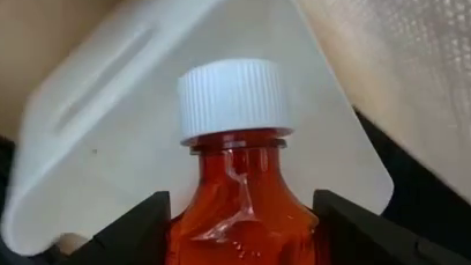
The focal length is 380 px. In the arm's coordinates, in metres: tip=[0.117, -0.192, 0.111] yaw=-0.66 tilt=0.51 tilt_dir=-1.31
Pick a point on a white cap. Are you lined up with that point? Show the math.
White cap: at (232, 98)
Going straight down, the gripper lands at: (245, 204)
Offset right in the image ≈ -0.005 m
Offset up in the image ≈ 0.036 m
Image right, in the arm's axes = (cos(yaw), sin(yaw)) = (cos(-0.66), sin(-0.66)) = (0.790, -0.613)
Image up, in the arm's axes = (-sin(yaw), cos(yaw)) = (0.613, 0.790)
Move = offset right · image right + offset up · image up = -0.005 · (0.790, -0.613) + 0.036 · (0.613, 0.790) = (0.018, 0.032) m
Target = tip + move = (0.117, -0.192) + (0.018, 0.032) = (0.135, -0.160) m
Length of the move = √(0.018² + 0.032²) = 0.037 m
Lined up (within 0.02 m)? 0.037 ≥ 0.02, so no
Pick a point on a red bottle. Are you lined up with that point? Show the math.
Red bottle: at (241, 240)
Going straight down, the gripper lands at: (245, 204)
Offset right in the image ≈ -0.014 m
Offset up in the image ≈ 0.016 m (as if seen from straight overhead; perspective puts the point's pixel below the landing spot)
Image right, in the arm's axes = (cos(yaw), sin(yaw)) = (cos(-0.66), sin(-0.66)) = (0.790, -0.613)
Image up, in the arm's axes = (-sin(yaw), cos(yaw)) = (0.613, 0.790)
Move = offset right · image right + offset up · image up = -0.014 · (0.790, -0.613) + 0.016 · (0.613, 0.790) = (-0.001, 0.021) m
Target = tip + move = (0.117, -0.192) + (-0.001, 0.021) = (0.116, -0.171) m
Length of the move = √((-0.001)² + 0.021²) = 0.021 m
Lined up (within 0.02 m)? 0.021 ≥ 0.02, so no
